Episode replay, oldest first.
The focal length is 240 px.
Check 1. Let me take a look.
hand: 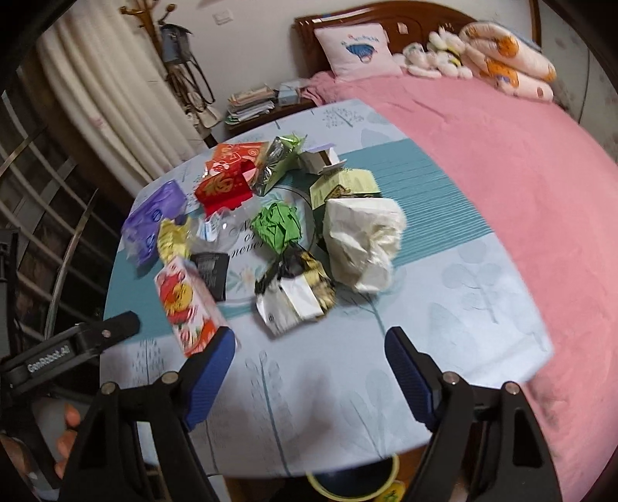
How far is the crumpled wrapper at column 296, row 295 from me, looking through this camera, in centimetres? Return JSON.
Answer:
{"estimate_cm": 21.2}
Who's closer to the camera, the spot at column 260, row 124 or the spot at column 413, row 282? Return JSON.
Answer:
{"estimate": "spot at column 413, row 282"}
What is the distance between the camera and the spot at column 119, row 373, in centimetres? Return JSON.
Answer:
{"estimate_cm": 25.9}
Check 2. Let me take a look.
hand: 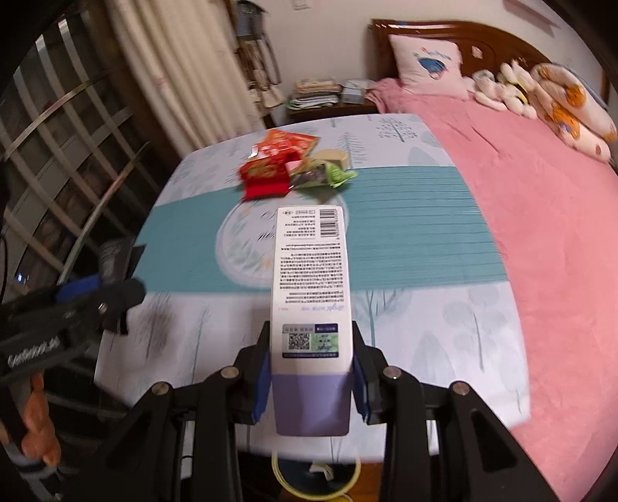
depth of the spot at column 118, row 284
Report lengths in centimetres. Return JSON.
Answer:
{"estimate_cm": 11.2}
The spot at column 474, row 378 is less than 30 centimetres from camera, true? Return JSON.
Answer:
{"estimate": true}
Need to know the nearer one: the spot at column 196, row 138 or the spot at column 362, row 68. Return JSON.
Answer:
{"estimate": "spot at column 196, row 138"}
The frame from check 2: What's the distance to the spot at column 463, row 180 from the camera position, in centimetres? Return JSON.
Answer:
{"estimate_cm": 31.9}
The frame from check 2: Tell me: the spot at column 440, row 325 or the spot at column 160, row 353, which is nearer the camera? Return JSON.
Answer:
{"estimate": "spot at column 440, row 325"}
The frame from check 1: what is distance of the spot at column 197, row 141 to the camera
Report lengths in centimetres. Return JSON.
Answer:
{"estimate_cm": 84.1}
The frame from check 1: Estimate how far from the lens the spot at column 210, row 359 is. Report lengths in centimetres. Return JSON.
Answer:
{"estimate_cm": 9.1}
